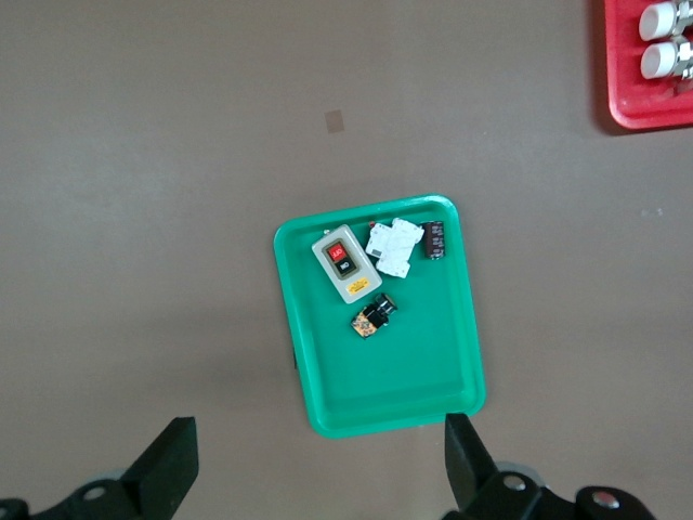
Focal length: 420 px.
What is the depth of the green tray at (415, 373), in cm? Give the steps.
Physical span ~ 33.3 cm
Edge pixels: (361, 206), (401, 426)
Span in the image = sqrt((401 - 361)**2 + (426 - 206)**2) = 224 px
Depth = focal length * physical span / span in the image = 420 * 33.3 / 224 = 62.4 cm
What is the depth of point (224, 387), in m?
0.65
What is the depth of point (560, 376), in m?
0.63
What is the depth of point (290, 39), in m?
0.58
